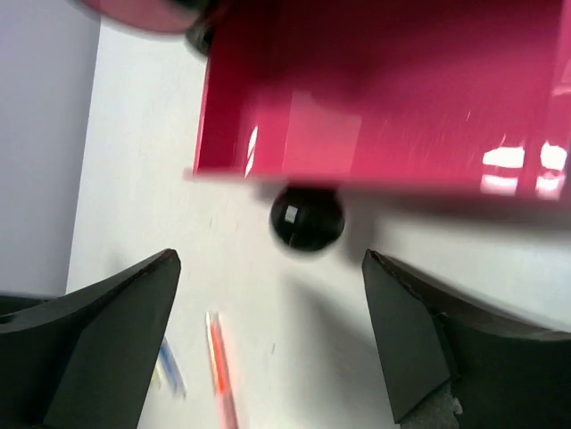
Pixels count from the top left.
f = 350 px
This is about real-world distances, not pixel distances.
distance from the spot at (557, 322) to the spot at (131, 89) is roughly 52.1 centimetres
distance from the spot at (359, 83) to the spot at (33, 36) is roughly 76.4 centimetres
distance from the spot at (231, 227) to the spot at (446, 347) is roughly 19.3 centimetres
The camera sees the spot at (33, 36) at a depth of 65.1 centimetres.
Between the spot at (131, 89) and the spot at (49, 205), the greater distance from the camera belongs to the spot at (49, 205).
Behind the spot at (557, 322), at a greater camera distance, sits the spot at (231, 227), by 14.7 centimetres.
